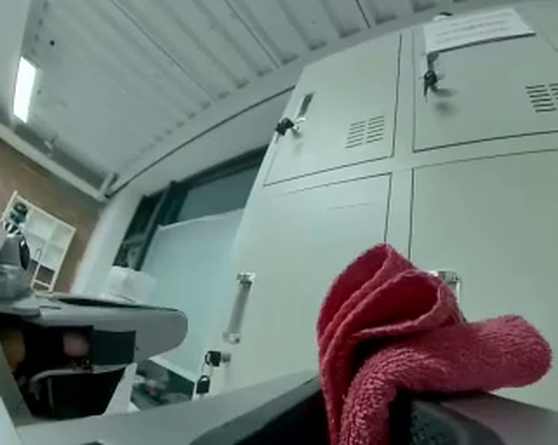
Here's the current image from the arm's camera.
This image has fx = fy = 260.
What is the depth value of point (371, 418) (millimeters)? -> Somewhere near 63 millimeters.
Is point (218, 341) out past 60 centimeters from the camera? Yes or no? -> No
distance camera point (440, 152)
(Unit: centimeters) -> It's 29.2 centimeters away.
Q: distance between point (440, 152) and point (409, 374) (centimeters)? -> roughly 31.9 centimeters
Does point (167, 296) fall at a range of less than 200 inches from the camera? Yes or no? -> Yes
